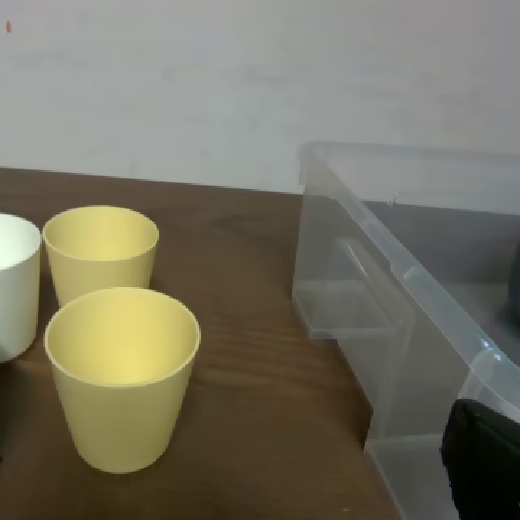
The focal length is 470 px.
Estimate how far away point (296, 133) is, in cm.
57.3
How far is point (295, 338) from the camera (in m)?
0.38
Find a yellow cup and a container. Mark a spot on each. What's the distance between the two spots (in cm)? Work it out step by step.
Yellow cup: at (123, 337), depth ≈ 27.3 cm
Container: at (415, 214), depth ≈ 40.9 cm
Gap in the image plane ≈ 24.5 cm
Depth gap = 40.9 - 27.3 = 13.6 cm
Distance = √(gap in the image plane² + depth gap²) = √(24.5² + 13.6²) = 28.0 cm
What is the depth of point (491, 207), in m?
0.41
